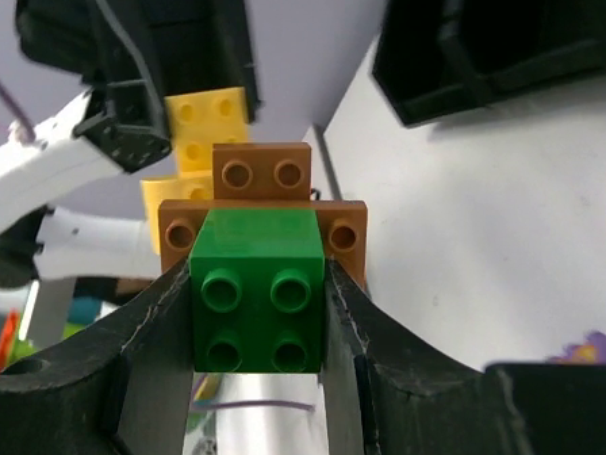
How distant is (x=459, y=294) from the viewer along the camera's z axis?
1.473 ft

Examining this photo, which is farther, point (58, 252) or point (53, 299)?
point (53, 299)

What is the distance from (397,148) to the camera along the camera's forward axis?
59.6 centimetres

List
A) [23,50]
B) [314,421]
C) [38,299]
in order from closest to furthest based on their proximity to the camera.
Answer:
[23,50], [314,421], [38,299]

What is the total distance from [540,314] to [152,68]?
0.297 meters

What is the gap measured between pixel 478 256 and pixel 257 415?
1.633 feet

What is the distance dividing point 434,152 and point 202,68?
30.7 centimetres

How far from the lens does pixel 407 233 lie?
53.9cm

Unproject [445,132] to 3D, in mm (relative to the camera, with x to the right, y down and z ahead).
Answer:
(138, -92, 515)

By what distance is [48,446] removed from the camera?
2.14 inches

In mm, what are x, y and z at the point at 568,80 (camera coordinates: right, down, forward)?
(173, -96, 347)

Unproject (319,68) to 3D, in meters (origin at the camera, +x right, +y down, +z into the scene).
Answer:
(0.025, -0.237, 0.781)

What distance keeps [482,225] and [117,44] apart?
1.027 feet

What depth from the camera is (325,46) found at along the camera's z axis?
75.7cm

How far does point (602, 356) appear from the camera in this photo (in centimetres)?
29.1

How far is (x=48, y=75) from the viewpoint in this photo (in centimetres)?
69.6

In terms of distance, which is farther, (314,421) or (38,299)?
(38,299)

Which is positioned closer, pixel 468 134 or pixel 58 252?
pixel 468 134

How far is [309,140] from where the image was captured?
836mm

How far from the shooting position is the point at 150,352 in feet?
0.288

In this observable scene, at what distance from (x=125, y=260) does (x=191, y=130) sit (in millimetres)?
388

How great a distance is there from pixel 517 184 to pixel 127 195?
2.025ft

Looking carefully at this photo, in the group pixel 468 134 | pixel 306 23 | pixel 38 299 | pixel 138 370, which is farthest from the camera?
pixel 38 299
